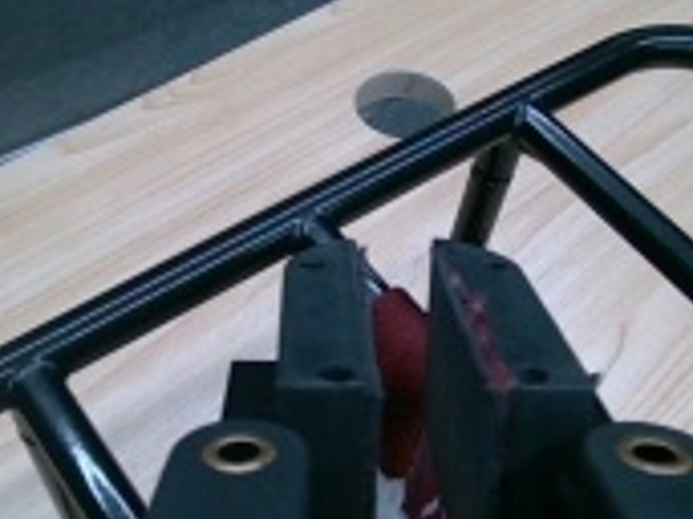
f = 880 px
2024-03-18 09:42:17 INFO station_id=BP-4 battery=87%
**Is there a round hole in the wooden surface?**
Yes, there is

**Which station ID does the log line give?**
The log line gives the station ID as BP-4.

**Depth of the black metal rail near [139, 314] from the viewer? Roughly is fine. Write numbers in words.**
Twelve centimetres

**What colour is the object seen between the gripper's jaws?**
Dark red

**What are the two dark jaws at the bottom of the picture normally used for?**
Gripping and holding objects

